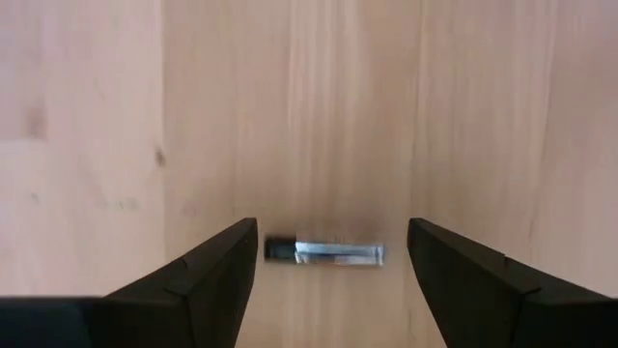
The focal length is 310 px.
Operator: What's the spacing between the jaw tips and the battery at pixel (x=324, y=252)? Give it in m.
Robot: 0.014 meters
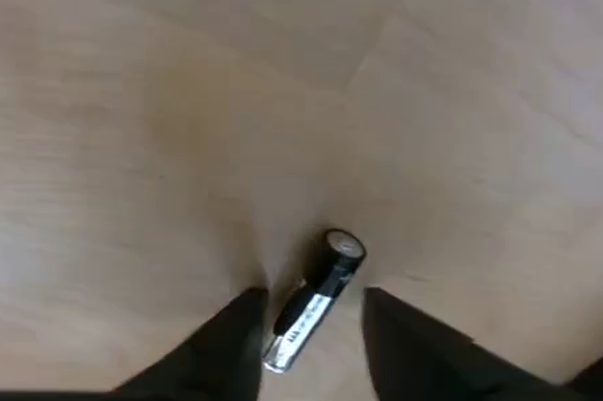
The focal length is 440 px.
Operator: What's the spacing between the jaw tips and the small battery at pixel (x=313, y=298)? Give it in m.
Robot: 0.012 meters
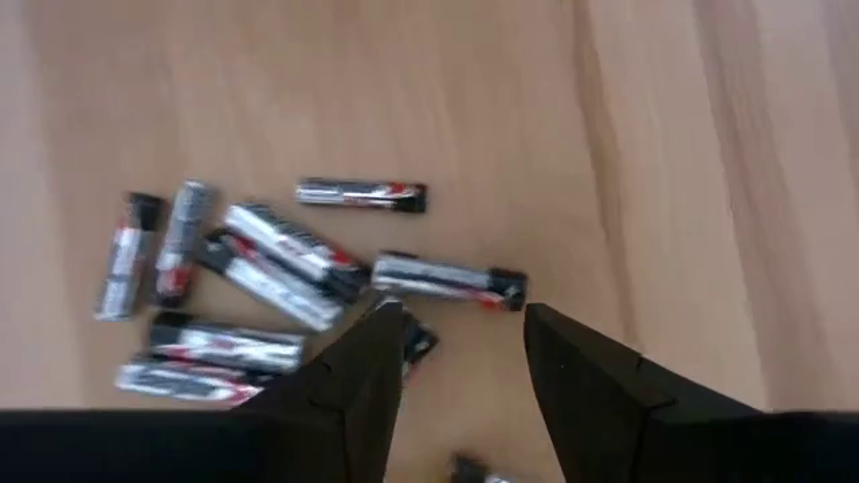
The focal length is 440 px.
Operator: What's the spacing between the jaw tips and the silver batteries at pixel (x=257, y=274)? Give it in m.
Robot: 0.072 meters
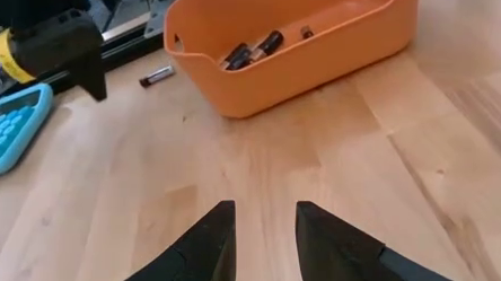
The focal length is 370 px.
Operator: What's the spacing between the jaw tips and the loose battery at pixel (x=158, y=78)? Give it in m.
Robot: 0.356 meters
